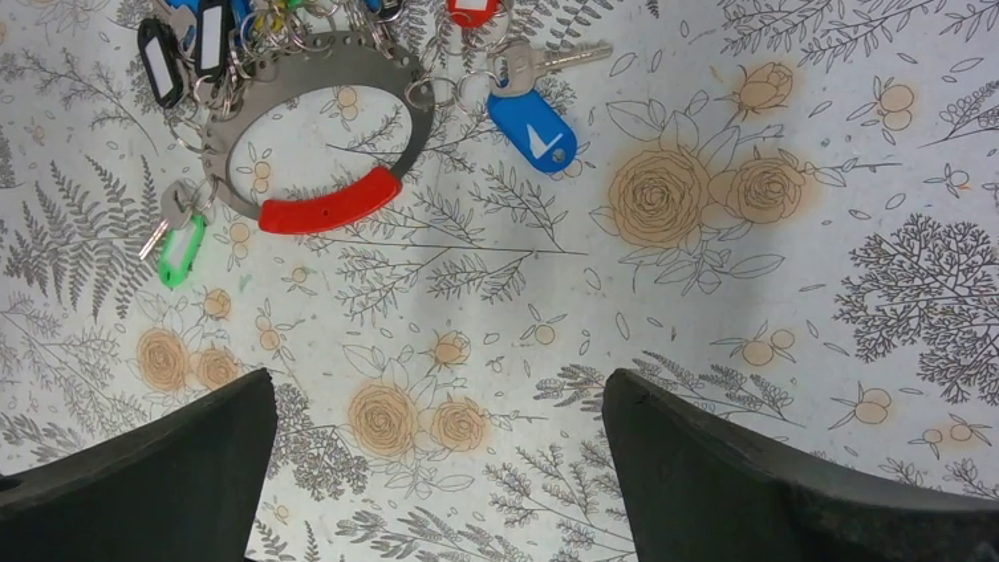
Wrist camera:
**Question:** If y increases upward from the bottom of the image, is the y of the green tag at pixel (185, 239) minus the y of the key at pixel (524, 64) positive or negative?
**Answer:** negative

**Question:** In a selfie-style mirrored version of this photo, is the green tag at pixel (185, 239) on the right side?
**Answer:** yes

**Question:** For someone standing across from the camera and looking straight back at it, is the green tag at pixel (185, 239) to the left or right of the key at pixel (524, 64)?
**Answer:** right

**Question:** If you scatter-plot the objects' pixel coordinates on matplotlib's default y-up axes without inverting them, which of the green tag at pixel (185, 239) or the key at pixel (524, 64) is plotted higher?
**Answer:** the green tag

